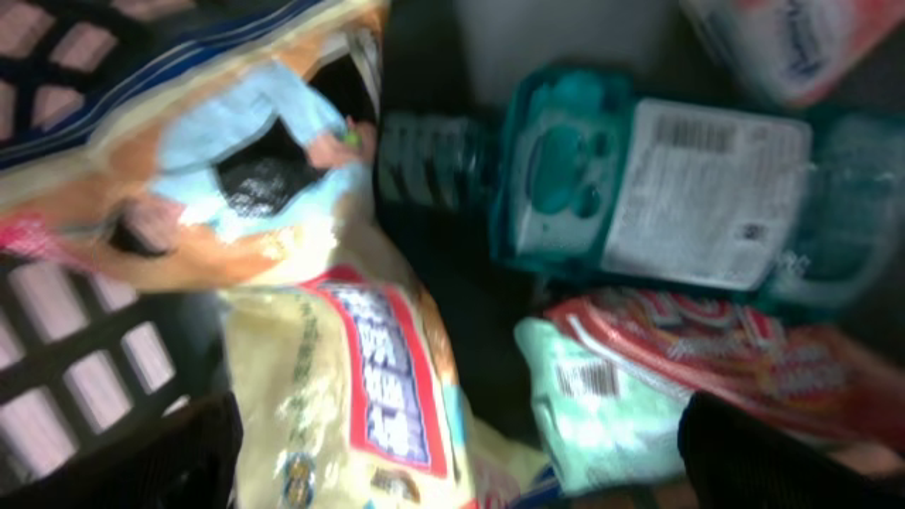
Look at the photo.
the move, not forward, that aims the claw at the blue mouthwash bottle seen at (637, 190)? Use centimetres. 6.0 cm right, 2.6 cm up
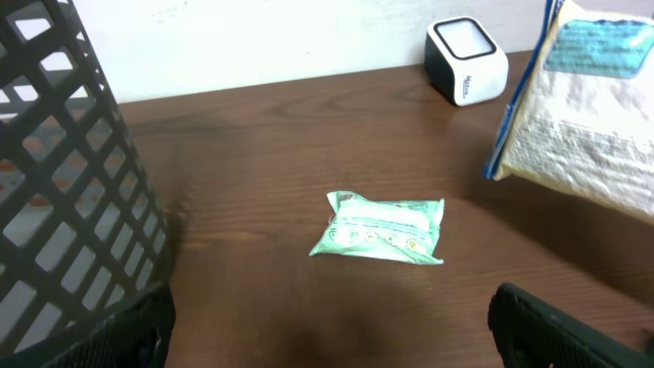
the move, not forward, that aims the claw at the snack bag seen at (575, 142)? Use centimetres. 16.1 cm right, 0.3 cm up
